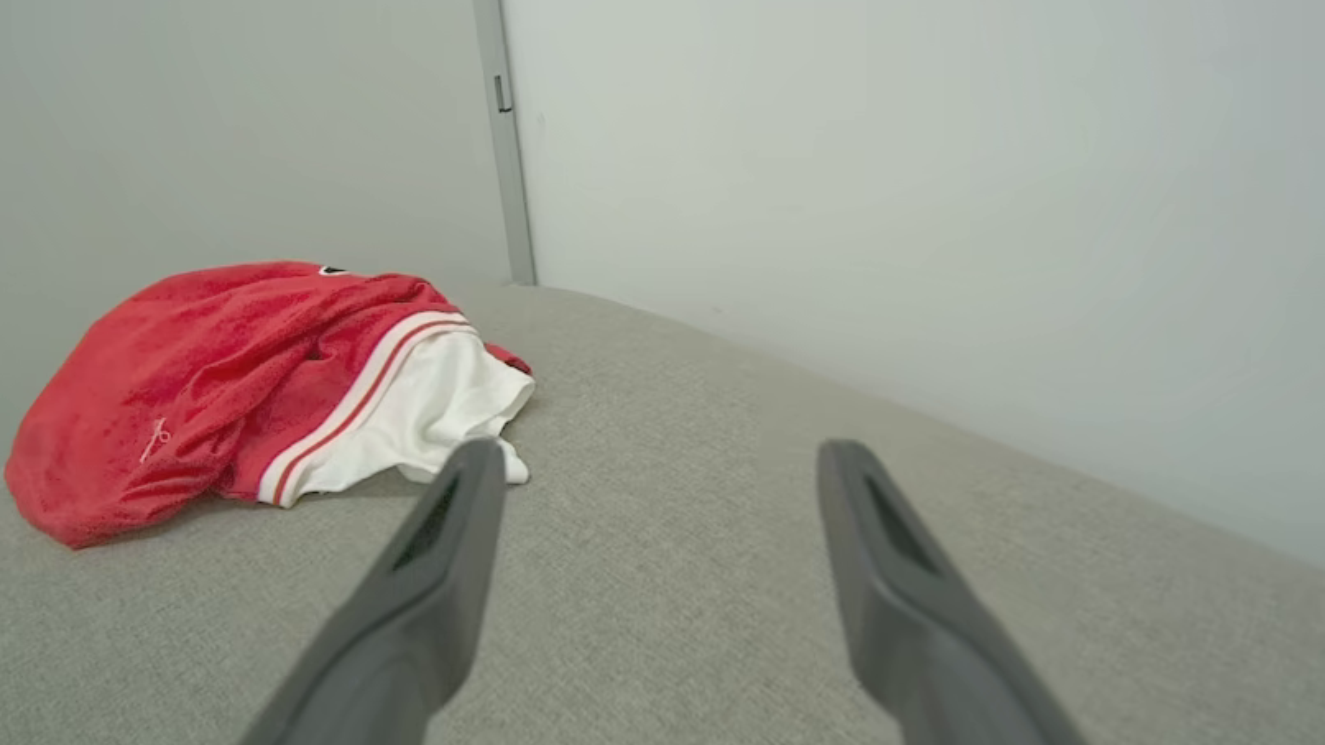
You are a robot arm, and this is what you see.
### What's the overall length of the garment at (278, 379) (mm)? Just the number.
249

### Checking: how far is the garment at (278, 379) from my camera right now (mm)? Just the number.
400

